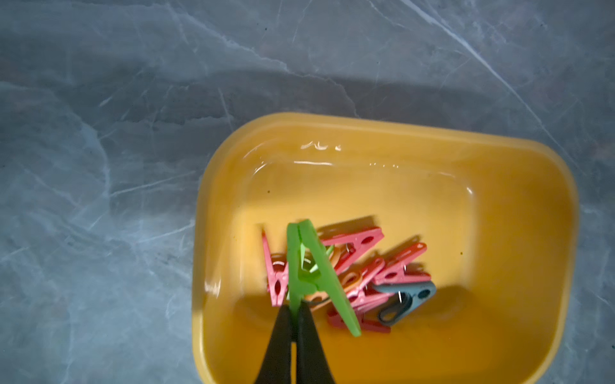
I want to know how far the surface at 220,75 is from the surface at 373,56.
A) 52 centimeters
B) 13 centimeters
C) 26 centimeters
B
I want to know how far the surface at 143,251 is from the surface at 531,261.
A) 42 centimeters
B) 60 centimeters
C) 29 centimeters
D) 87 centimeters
C
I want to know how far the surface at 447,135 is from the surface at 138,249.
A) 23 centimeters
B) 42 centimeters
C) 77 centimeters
A
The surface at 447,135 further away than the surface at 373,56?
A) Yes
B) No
B
